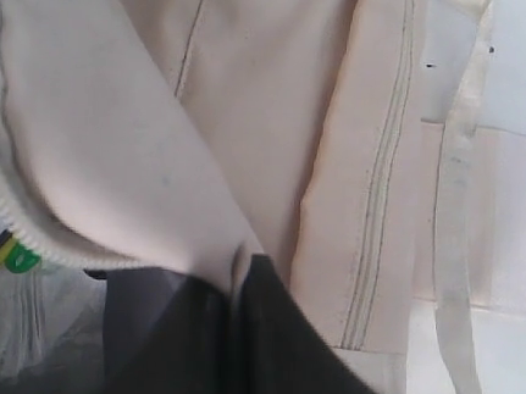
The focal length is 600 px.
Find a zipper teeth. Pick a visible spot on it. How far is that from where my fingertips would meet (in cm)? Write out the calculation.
Where the fingertips would meet: at (231, 298), depth ≈ 12.0 cm
Zipper teeth: at (364, 293), depth ≈ 26.4 cm
Ahead = object depth - fingertip depth = 26.4 - 12.0 = 14.4 cm
Right of the fingertips ≈ 6.0 cm
Down from the fingertips ≈ 3.6 cm
Total distance = √(ahead² + right² + down²) = √(14.4² + 6.0² + 3.6²) = 16.0 cm
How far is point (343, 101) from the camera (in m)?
0.278
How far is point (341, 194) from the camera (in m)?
0.271
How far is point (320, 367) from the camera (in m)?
0.078
